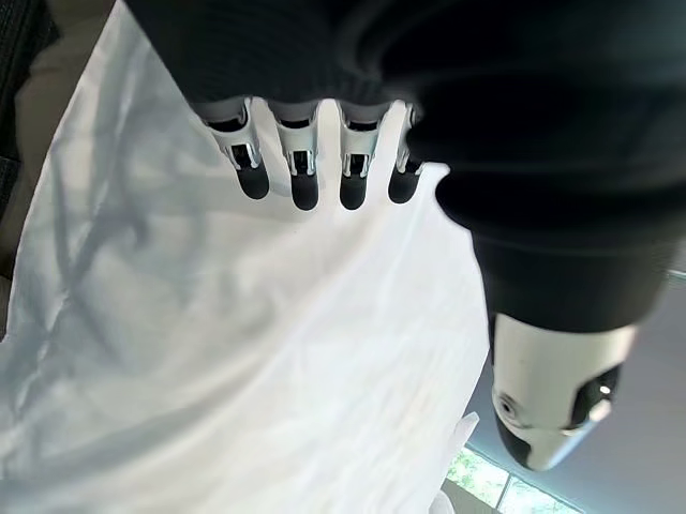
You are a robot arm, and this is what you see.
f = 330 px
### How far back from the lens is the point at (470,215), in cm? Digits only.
6.3

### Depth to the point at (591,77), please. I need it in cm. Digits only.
4.2

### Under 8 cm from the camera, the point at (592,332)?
Yes

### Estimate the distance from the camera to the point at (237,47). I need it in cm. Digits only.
6.2

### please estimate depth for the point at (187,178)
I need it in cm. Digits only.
13.5

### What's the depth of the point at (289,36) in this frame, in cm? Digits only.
5.8

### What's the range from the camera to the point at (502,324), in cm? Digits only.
7.5

